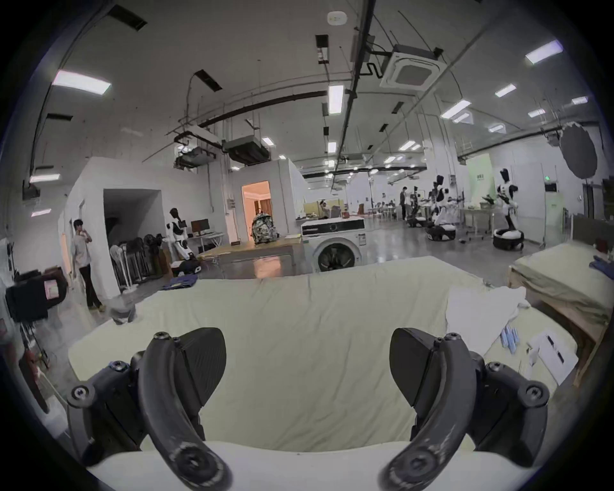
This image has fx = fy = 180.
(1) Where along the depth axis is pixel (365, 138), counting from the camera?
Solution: Around 741 centimeters
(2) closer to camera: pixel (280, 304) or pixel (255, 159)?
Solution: Pixel (280, 304)
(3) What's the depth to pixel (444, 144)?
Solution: Around 461 centimeters
